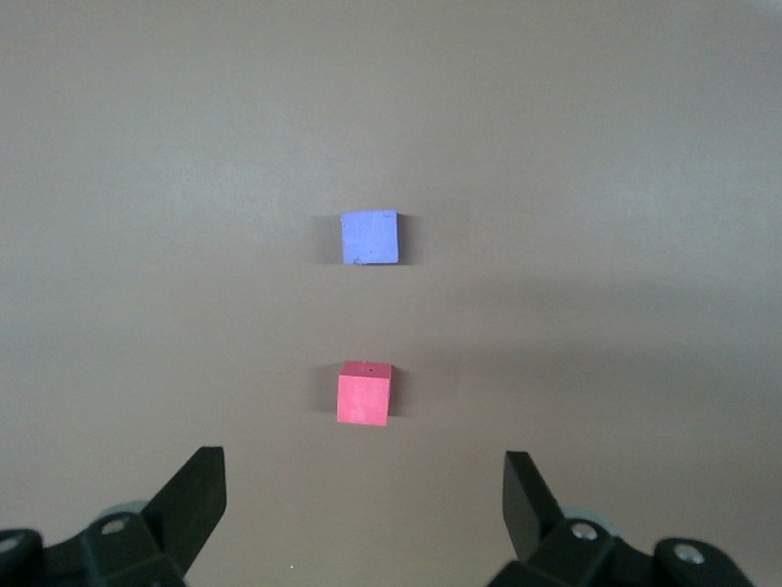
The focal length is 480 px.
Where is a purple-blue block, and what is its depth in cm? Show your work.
Pixel: (370, 241)
Opposite edges: (342, 238), (397, 236)
Span in pixels = √((397 − 342)² + (238 − 236)²) = 55 px
True span ≈ 6.1 cm
Distance from the camera = focal length × true span ÷ span in pixels = 480 × 6.1 ÷ 55 = 53.2 cm
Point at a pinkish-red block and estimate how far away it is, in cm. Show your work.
Pixel: (364, 382)
Opposite edges: (361, 423), (366, 362)
Span in pixels = √((366 − 361)² + (423 − 362)²) = 61 px
True span ≈ 7.5 cm
Distance from the camera = focal length × true span ÷ span in pixels = 480 × 7.5 ÷ 61 = 59.0 cm
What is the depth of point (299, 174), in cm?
58.1
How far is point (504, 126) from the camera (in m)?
0.565
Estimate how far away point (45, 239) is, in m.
0.602
